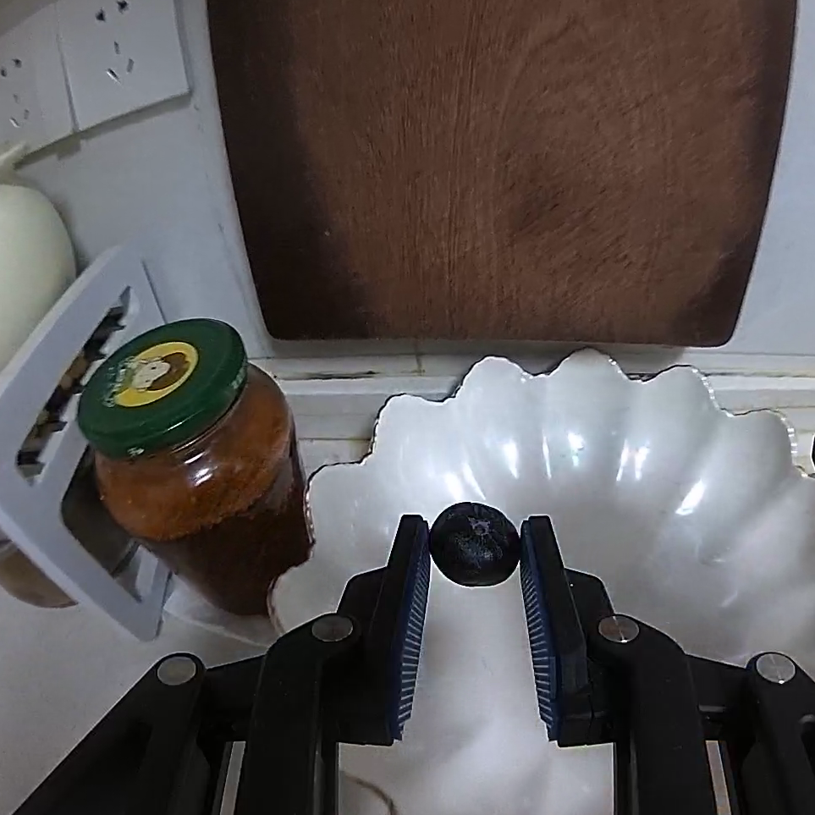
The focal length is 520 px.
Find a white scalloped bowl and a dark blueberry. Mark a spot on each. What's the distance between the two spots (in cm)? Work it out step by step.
White scalloped bowl: pixel (692, 501), depth ≈ 28.9 cm
Dark blueberry: pixel (474, 547), depth ≈ 11.8 cm
Difference in the image plane ≈ 13.4 cm
Depth difference = 28.9 - 11.8 = 17.1 cm
Total distance = √(difference in the image plane² + depth difference²) = √(13.4² + 17.1²) = 21.7 cm
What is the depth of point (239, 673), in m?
0.065
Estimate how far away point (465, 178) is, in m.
0.222
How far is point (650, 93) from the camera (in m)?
0.189
